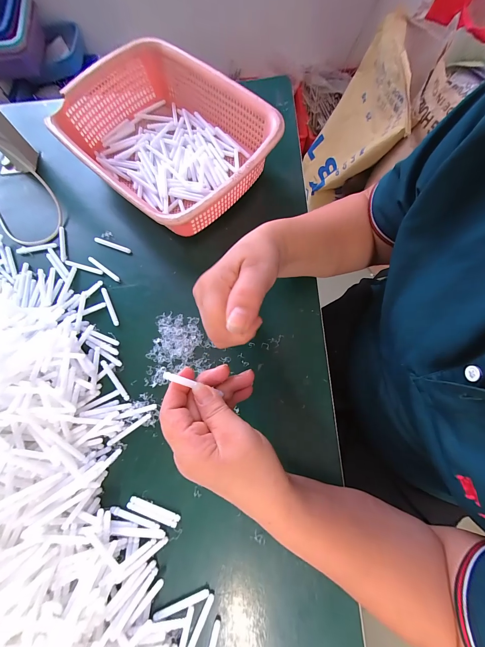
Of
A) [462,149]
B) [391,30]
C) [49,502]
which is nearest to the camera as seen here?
[462,149]

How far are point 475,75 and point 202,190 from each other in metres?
0.892

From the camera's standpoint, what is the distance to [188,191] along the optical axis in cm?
38.5

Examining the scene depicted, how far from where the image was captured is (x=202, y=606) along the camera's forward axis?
26.5cm

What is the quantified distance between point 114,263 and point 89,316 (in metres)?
0.083

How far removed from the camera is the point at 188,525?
28.7 cm

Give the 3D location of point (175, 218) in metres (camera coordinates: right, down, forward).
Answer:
(-0.077, -0.120, 0.304)

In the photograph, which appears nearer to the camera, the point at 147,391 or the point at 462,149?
the point at 462,149

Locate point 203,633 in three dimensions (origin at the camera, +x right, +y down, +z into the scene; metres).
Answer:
(-0.039, 0.305, 0.260)

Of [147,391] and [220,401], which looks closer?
[220,401]

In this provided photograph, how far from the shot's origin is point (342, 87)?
1142 mm

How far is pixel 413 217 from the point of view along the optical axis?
226 mm

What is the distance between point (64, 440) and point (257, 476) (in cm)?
23.3

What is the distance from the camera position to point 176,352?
13.24 inches

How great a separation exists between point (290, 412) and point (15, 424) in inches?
11.93

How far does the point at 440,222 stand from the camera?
0.208 metres

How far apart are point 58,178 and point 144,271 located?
24.3 centimetres

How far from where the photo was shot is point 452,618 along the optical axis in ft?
0.680

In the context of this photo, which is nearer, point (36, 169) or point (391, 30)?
point (36, 169)

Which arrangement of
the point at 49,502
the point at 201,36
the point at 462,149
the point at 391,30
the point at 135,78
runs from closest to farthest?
the point at 462,149 → the point at 49,502 → the point at 135,78 → the point at 391,30 → the point at 201,36

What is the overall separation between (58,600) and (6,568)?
5.7 centimetres

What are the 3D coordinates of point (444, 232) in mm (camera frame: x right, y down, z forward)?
(159, -72, 208)

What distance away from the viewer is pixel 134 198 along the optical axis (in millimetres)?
313
